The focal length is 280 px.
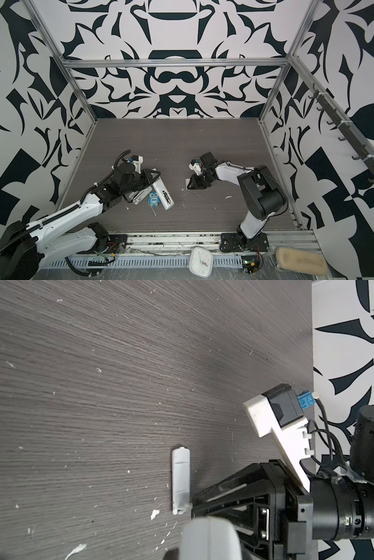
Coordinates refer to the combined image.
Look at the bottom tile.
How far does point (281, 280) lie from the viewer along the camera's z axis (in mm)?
538

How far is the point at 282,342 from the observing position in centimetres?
52.8

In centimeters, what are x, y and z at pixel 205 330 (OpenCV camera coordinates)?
(2.4, -10.4, 33.8)

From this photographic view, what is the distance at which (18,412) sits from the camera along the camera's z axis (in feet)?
0.601

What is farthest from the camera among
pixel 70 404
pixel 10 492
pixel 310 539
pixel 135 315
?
pixel 135 315

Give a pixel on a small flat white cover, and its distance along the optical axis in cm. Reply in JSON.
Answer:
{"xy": [180, 481], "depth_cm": 29.5}

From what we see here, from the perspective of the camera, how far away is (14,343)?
0.600 feet

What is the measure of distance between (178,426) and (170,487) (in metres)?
0.059

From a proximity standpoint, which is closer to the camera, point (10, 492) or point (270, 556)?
point (10, 492)

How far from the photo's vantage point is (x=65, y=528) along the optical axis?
0.664 feet

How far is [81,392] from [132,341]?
0.068m

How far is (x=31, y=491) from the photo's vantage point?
0.187 meters

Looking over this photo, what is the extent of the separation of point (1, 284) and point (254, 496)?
0.238 meters

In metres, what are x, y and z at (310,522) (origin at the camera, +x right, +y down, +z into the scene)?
(0.104, 0.080, 0.229)

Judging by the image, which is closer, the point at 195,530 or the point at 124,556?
the point at 195,530

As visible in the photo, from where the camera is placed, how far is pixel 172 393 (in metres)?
0.290

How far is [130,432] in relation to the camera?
248mm

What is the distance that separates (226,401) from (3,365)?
25.3 cm
